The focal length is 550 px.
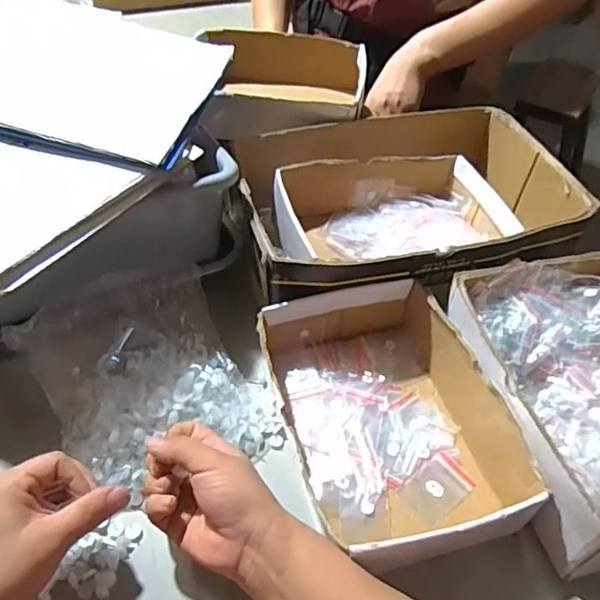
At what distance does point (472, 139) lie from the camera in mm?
739

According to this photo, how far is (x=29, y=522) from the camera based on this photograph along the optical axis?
1.095ft

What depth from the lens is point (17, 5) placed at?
0.594 meters

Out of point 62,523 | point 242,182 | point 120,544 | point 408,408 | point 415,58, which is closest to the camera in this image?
point 62,523

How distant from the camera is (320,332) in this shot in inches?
21.88

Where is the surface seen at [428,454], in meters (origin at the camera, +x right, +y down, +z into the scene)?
(0.113, 0.137, 0.484)

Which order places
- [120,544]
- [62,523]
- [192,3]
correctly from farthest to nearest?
[192,3] > [120,544] > [62,523]

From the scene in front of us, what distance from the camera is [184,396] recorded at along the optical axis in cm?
49.0

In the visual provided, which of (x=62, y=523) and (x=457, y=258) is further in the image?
(x=457, y=258)

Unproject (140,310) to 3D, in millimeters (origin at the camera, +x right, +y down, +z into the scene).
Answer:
(-145, 11, 498)

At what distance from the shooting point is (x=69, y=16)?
0.604 m

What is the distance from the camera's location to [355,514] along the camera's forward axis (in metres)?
0.443

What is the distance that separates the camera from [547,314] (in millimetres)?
522

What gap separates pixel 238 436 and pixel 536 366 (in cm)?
27.6

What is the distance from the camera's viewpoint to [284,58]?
2.522 feet

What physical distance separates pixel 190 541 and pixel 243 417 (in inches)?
5.38

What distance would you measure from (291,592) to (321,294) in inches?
10.75

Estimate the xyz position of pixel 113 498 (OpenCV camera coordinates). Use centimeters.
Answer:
(-12.5, 13.4, 35.8)

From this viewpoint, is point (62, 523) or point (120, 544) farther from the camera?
point (120, 544)

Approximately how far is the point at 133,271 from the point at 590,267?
438 millimetres

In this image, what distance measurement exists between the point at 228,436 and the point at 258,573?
0.147m

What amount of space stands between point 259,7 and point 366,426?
77.0cm

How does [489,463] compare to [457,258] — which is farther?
[457,258]
